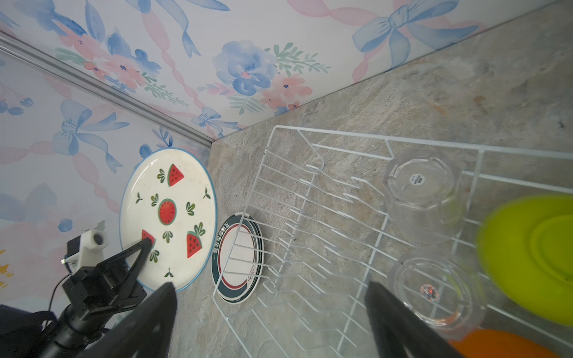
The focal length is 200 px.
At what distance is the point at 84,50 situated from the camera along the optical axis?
1.572 ft

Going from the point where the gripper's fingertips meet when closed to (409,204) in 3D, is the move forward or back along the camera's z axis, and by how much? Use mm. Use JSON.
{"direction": "forward", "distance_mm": 113}

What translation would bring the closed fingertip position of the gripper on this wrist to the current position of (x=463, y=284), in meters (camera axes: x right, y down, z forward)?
(0.163, 0.032, 0.073)

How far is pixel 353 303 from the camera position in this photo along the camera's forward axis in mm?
309

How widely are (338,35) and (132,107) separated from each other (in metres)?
0.627

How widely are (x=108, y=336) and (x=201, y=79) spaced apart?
21.70 inches

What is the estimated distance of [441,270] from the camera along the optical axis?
179 millimetres

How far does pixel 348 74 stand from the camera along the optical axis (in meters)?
0.427

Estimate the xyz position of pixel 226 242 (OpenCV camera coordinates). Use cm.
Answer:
(-11.9, 16.1, 54.6)

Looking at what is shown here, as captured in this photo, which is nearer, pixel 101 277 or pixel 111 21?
pixel 101 277

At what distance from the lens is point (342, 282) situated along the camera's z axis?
0.337 m

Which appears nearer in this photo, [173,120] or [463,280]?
[463,280]

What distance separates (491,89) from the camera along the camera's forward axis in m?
0.274

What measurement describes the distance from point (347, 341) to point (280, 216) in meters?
0.235

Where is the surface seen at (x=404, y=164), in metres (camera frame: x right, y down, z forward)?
(0.149, -0.015, 0.222)

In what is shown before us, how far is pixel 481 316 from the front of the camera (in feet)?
0.520

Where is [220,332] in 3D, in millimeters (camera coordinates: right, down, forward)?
(-125, 355, 498)

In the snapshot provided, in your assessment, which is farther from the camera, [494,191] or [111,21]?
[111,21]

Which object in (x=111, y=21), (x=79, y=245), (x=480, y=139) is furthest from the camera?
(x=111, y=21)

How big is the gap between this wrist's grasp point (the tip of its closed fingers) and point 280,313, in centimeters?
36.4

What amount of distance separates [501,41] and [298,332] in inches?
20.66

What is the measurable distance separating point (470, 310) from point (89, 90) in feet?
2.816

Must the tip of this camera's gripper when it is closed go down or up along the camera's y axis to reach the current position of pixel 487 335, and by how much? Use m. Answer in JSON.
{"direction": "down", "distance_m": 0.094}

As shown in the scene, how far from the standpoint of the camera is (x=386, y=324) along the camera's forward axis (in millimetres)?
79

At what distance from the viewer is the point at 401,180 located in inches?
8.67

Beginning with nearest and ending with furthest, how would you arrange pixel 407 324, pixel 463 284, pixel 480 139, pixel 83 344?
pixel 407 324 < pixel 463 284 < pixel 480 139 < pixel 83 344

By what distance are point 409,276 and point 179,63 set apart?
571 millimetres
